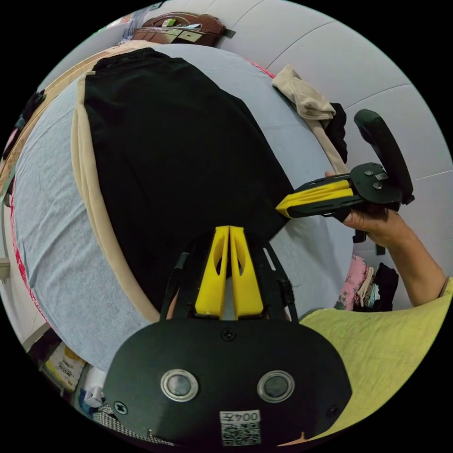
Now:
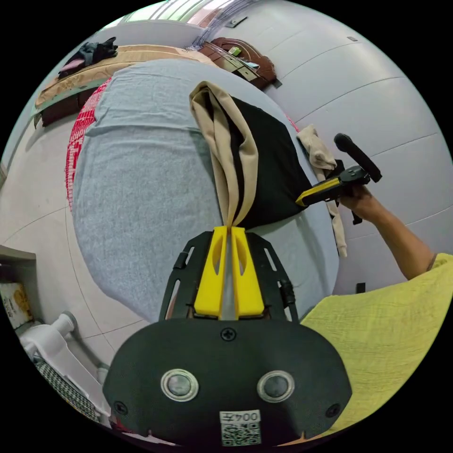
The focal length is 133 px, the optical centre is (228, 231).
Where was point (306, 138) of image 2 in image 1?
[286, 85]
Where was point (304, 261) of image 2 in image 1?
[303, 281]
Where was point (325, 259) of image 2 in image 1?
[336, 248]
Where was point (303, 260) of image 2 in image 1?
[302, 282]
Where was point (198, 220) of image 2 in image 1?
hidden
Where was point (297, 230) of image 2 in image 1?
[291, 248]
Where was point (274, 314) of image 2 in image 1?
on the gripper
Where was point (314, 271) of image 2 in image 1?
[319, 279]
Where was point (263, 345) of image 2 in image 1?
on the gripper
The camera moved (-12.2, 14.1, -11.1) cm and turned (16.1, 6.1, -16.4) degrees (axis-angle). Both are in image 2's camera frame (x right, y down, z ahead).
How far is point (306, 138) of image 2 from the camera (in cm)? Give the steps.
In image 1: (286, 85)
Lens distortion: too large to triangulate
Estimated depth ≈ 59.9 cm
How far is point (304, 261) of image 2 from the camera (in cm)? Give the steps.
In image 1: (303, 281)
Lens distortion: too large to triangulate
Estimated depth ≈ 34.4 cm
